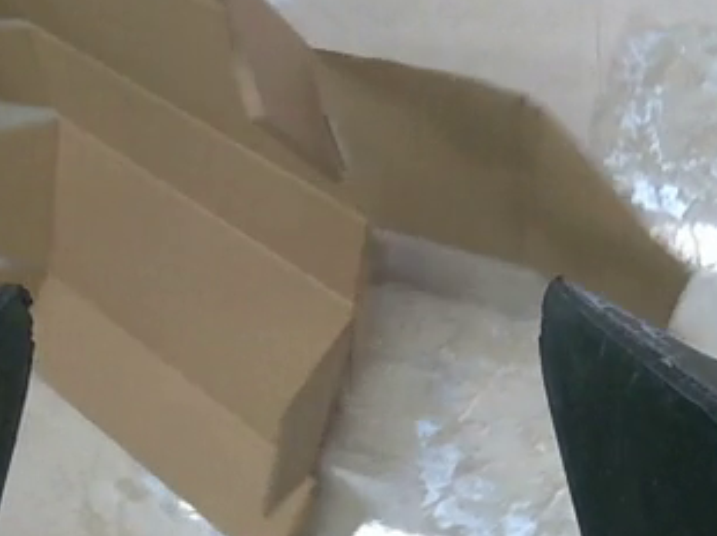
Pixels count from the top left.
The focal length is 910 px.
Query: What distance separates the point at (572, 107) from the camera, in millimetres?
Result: about 371 mm
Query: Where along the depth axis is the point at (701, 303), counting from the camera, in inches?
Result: about 13.6 in
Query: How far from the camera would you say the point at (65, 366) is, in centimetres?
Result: about 44.1 cm
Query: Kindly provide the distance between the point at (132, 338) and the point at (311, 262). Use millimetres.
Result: about 107 mm
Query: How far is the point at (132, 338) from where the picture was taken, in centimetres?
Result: about 42.2 cm
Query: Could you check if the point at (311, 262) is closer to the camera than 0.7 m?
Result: yes
